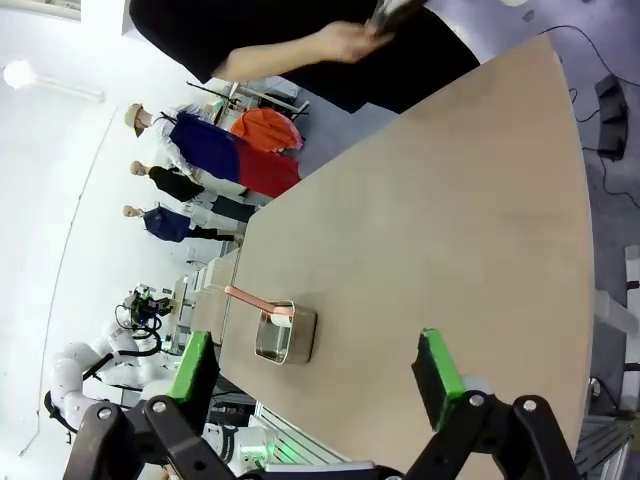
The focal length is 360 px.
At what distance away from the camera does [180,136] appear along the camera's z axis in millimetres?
2256

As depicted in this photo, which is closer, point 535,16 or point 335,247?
point 335,247

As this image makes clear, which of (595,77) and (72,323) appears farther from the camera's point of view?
(72,323)

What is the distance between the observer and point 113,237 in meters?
4.052

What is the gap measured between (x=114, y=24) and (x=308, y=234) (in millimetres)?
3846

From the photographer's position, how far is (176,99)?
4145mm

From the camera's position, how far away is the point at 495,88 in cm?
43.4

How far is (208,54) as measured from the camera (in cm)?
61.9

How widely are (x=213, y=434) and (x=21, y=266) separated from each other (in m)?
4.102

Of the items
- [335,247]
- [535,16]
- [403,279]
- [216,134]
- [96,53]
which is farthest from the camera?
[96,53]

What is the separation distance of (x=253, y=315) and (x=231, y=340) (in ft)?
0.648

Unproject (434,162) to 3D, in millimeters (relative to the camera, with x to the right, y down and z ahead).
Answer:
(170, -127, 517)

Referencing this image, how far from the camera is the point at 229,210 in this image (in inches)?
161.02

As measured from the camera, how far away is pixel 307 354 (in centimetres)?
67.5

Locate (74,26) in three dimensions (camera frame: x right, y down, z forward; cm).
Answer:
(-274.7, -244.9, 278.5)

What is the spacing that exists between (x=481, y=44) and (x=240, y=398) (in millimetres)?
2512

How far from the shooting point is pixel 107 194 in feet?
13.219

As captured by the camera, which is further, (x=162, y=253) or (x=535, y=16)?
(x=162, y=253)

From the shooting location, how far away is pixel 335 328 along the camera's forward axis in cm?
63.0

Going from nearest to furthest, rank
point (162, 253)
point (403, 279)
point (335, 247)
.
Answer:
1. point (403, 279)
2. point (335, 247)
3. point (162, 253)

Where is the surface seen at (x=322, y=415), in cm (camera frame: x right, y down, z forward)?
(0.1, 29.3, 58.3)

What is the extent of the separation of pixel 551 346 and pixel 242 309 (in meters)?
0.968
